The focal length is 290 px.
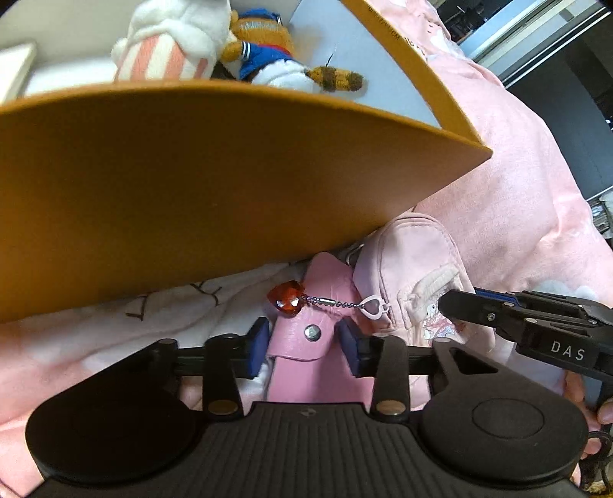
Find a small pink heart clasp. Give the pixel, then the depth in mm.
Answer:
(374, 307), 151 mm

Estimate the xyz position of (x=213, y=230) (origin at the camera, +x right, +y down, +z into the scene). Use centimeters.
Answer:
(-3.0, -0.8, 8.7)

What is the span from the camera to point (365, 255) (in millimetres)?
163

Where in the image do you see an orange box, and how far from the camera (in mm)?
[192, 192], 62 mm

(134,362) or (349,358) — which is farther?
(349,358)

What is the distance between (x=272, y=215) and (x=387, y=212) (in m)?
0.072

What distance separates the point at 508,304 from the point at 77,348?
217mm

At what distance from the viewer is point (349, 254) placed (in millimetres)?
183

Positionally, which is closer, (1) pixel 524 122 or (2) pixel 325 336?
(2) pixel 325 336

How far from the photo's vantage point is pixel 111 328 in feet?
0.334

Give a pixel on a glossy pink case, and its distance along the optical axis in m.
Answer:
[307,345], 0.133 m

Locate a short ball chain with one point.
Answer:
(333,303)

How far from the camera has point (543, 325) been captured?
0.097 metres

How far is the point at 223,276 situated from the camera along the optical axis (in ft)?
0.466

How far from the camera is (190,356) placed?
84 mm

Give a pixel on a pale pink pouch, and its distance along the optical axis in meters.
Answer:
(414, 268), 0.159 meters

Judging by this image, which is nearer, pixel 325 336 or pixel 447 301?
pixel 325 336

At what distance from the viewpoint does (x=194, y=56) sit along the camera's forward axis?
0.123 m

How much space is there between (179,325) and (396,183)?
11.5cm

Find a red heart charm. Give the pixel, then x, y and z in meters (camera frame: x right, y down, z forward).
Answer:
(287, 299), at (-0.010, 0.021, 0.138)

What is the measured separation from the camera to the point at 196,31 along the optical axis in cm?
11.6

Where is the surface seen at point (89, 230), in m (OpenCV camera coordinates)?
(-0.054, -0.006, 0.055)

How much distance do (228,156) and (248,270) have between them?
10.1cm
